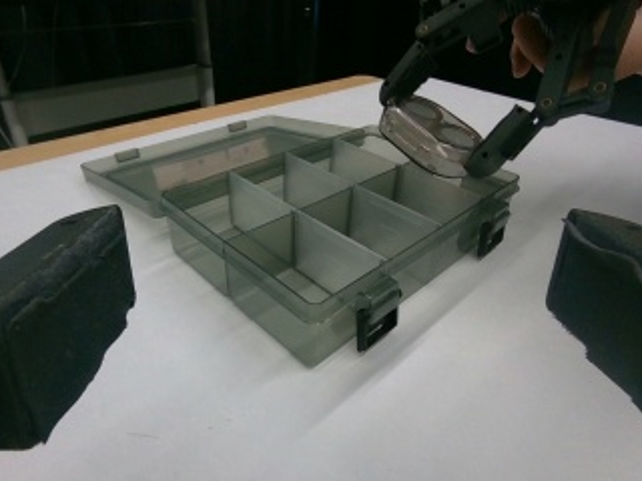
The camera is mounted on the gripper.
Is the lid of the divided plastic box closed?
No, it's open.
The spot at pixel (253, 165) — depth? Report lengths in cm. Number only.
29.1
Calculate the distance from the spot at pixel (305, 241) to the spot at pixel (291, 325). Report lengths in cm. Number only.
6.0
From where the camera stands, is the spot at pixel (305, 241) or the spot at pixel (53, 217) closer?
spot at pixel (305, 241)
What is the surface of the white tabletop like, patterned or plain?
Plain, with a few faint marks
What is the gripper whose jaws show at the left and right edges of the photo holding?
It isn't holding anything; its jaws are open and empty.
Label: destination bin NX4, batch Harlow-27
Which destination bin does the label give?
Bin NX4
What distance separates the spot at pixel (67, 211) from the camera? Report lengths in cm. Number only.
30.8
